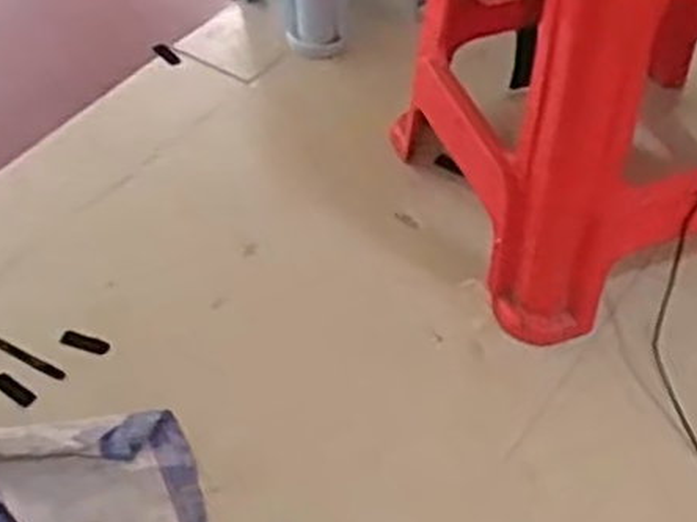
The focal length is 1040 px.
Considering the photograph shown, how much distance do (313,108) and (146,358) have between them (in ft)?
1.412

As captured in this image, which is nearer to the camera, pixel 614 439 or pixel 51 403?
pixel 614 439

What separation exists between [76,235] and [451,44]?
0.482 meters

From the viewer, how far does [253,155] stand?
1.318m

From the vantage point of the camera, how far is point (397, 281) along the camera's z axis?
1161mm

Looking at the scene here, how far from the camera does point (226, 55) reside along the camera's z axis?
139.4cm

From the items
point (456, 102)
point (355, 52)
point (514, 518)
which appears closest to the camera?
point (514, 518)

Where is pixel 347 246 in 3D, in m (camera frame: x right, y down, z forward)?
(-0.001, -0.017, 1.225)

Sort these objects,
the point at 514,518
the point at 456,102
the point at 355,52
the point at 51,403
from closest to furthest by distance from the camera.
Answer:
the point at 514,518, the point at 51,403, the point at 456,102, the point at 355,52

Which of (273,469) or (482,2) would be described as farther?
(482,2)

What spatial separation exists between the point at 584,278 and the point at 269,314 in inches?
13.40

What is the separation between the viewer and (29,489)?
984mm

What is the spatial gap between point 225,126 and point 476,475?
0.599 metres

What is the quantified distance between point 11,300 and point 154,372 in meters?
0.170

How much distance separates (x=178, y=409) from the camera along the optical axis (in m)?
1.063

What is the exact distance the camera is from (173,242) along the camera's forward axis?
1207mm

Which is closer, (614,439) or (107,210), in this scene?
(614,439)

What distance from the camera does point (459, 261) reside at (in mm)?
1163

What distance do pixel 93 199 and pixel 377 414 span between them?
43.2 centimetres

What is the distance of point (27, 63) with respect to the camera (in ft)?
4.946

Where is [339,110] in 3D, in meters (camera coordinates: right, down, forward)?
(-0.011, -0.196, 1.355)

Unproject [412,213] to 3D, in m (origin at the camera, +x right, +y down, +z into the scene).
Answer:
(0.076, -0.057, 1.246)

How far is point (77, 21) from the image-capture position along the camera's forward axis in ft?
4.918
